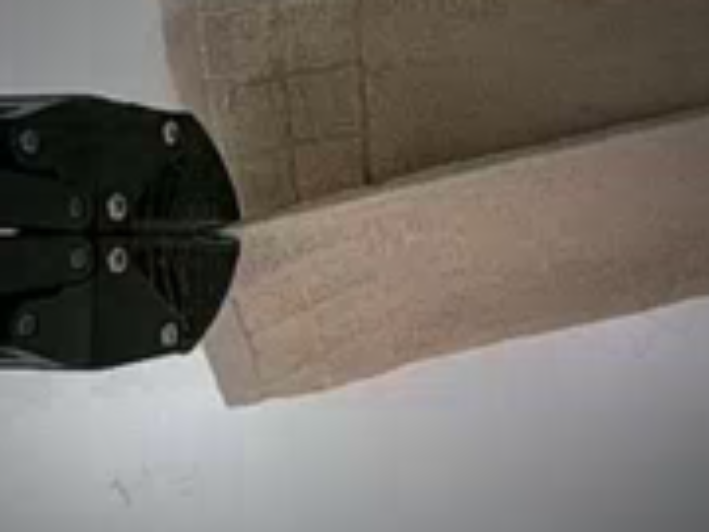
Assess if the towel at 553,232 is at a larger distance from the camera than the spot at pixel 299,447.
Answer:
no
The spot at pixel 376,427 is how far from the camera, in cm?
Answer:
approx. 36.5 cm
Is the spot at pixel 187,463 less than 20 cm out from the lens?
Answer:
no
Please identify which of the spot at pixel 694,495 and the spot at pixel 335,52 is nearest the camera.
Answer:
the spot at pixel 335,52
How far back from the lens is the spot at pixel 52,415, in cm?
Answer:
approx. 33.1 cm
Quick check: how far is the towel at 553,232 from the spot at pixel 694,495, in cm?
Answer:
approx. 26.0 cm
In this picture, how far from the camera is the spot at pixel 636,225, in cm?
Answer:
approx. 31.5 cm
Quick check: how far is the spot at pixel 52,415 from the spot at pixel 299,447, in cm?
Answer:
approx. 11.1 cm
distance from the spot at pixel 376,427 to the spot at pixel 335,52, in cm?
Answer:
approx. 19.4 cm
